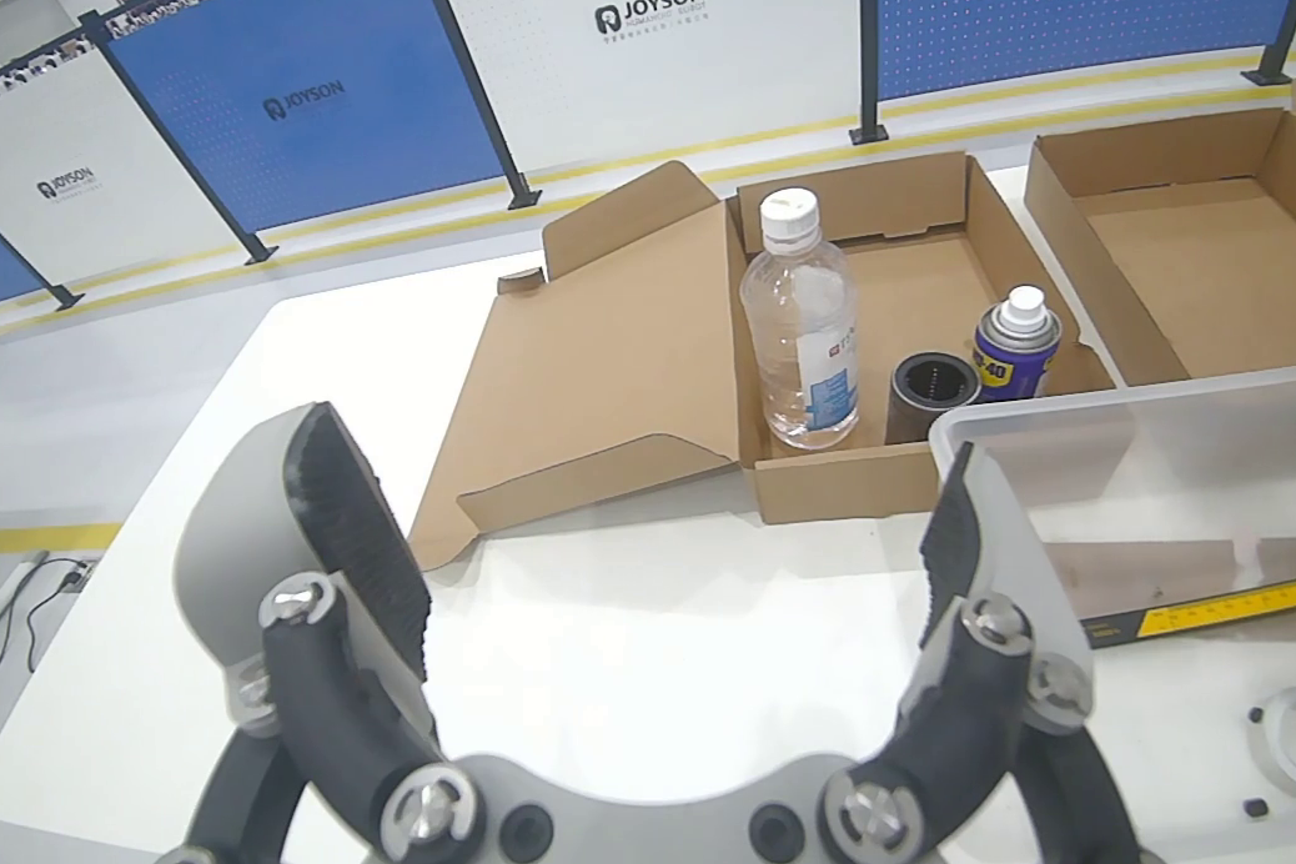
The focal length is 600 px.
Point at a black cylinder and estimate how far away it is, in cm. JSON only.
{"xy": [924, 397], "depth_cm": 37.3}
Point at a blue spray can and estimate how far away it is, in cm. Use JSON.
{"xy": [1016, 345], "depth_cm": 33.1}
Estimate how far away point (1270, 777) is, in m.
0.248
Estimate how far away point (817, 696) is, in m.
0.325
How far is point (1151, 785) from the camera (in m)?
0.261
